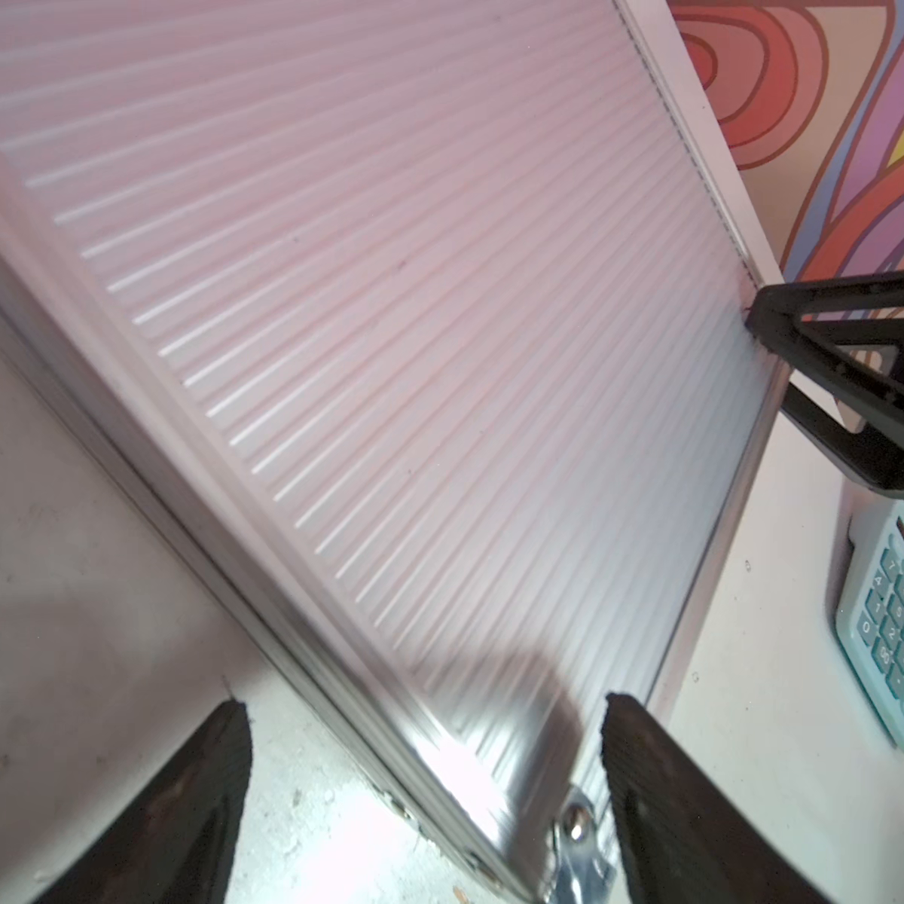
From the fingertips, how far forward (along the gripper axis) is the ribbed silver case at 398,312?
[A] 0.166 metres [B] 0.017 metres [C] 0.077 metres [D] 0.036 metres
[D] 0.036 metres

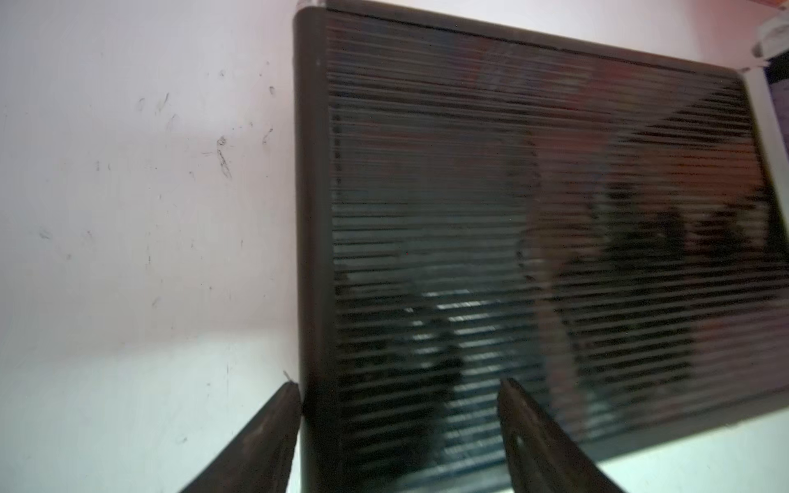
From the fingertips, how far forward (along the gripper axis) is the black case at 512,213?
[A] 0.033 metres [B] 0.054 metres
[B] 0.054 metres

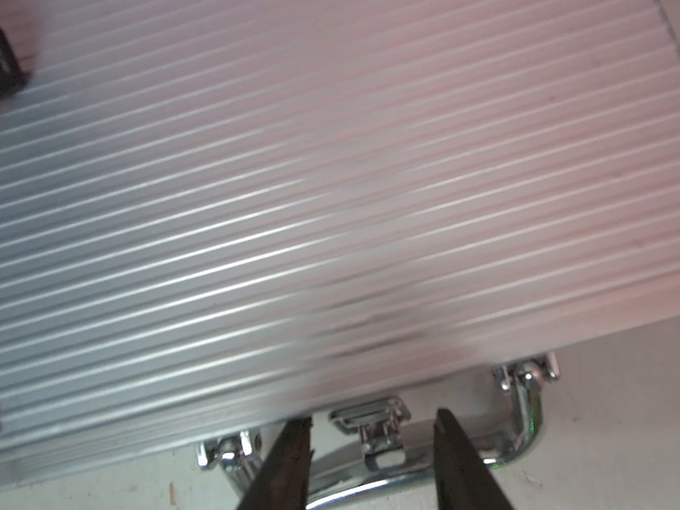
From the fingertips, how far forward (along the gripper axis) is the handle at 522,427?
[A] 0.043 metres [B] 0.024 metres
[B] 0.024 metres

